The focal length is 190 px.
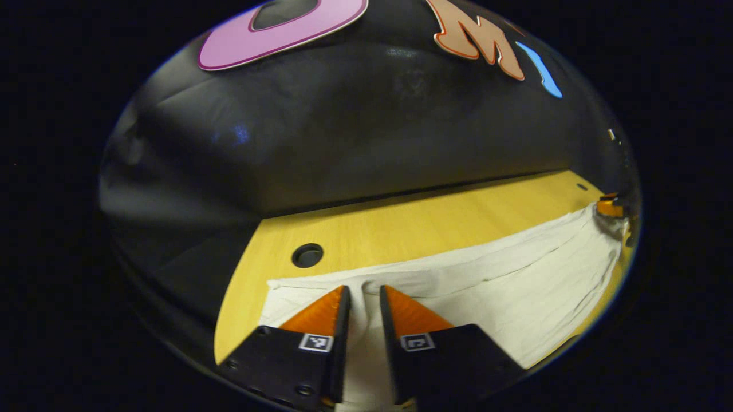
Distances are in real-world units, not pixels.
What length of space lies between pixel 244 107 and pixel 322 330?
0.851 ft

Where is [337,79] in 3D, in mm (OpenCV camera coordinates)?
(-33, -166, 154)

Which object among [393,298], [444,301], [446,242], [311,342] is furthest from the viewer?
[446,242]

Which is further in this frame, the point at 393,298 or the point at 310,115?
the point at 310,115

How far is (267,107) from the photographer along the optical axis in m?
0.162

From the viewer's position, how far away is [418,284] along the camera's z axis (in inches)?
6.47

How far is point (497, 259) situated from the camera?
166 mm

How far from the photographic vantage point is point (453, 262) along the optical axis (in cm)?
18.4

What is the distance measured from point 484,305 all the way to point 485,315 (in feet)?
0.044

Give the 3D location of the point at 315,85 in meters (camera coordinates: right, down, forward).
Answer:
(-0.057, -0.159, 0.155)

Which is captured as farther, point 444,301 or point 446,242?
point 446,242

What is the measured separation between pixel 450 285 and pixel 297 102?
28.3cm

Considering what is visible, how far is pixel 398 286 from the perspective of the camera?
16.4cm

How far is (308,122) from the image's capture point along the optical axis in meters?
0.193

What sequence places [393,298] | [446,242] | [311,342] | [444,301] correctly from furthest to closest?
1. [446,242]
2. [444,301]
3. [393,298]
4. [311,342]

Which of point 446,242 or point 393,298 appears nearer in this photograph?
point 393,298

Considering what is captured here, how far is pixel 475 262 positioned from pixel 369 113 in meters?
0.236

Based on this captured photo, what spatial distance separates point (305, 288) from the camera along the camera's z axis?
0.651ft

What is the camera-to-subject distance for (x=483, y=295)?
0.140 m

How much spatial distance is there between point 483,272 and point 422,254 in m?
0.093

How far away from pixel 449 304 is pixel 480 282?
4.5 centimetres

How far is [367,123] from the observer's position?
20.9 centimetres

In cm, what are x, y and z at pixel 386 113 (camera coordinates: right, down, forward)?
(2.5, -13.7, 19.8)
